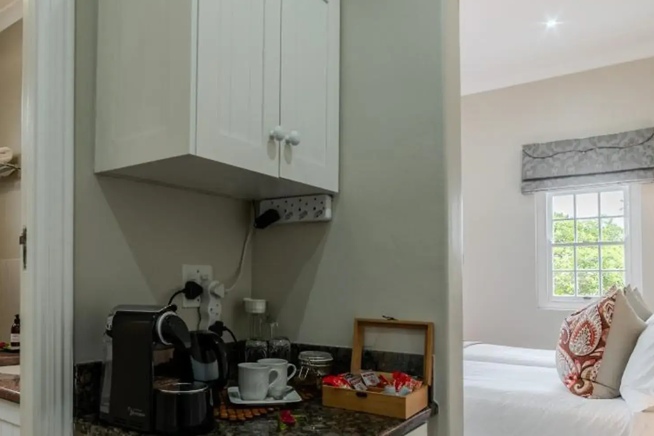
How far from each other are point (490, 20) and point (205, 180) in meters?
3.28

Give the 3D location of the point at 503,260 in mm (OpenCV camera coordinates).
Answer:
(1499, 409, 5113)

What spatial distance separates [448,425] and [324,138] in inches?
33.6

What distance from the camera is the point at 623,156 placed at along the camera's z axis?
4.68 meters

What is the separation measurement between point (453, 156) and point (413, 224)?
22 cm

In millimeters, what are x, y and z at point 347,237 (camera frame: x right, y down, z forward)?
(42, 64, 1607)

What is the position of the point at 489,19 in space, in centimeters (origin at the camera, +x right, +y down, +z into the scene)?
(104, -133, 405)

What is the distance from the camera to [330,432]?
110 cm

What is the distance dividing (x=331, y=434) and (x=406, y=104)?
0.92 m

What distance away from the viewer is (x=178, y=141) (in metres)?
1.07

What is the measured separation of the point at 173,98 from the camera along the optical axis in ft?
3.57

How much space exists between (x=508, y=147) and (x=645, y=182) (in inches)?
41.0

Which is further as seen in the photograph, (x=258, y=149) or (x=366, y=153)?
(x=366, y=153)

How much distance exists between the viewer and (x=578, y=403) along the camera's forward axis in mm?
2402

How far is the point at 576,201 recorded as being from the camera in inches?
196

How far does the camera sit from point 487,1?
3.76 metres

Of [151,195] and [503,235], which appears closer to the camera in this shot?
[151,195]

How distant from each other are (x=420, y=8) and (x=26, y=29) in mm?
1028

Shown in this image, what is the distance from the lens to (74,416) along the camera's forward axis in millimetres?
1109

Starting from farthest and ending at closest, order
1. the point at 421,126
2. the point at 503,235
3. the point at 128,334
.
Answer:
the point at 503,235 > the point at 421,126 > the point at 128,334

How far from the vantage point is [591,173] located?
4.79 m

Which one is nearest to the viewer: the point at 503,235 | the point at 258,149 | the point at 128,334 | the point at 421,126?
the point at 128,334

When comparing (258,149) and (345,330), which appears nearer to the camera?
(258,149)
